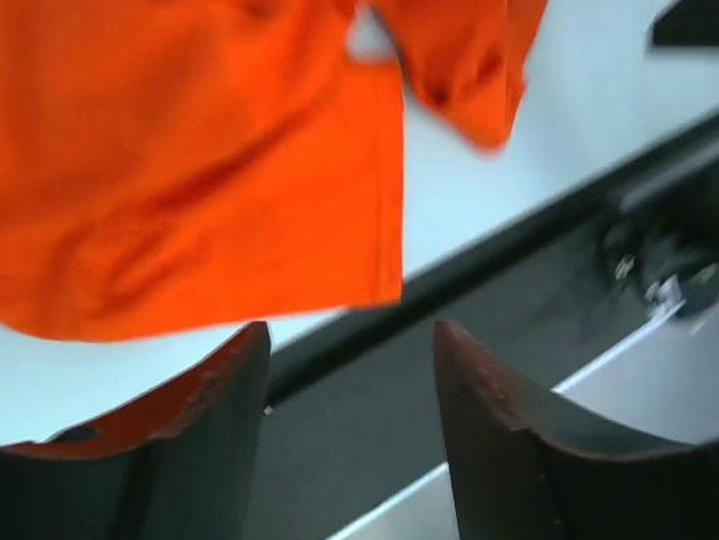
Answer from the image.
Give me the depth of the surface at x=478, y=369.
about 10.6 cm
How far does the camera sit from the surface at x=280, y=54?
about 27.2 cm
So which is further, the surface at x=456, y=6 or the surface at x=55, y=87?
the surface at x=456, y=6
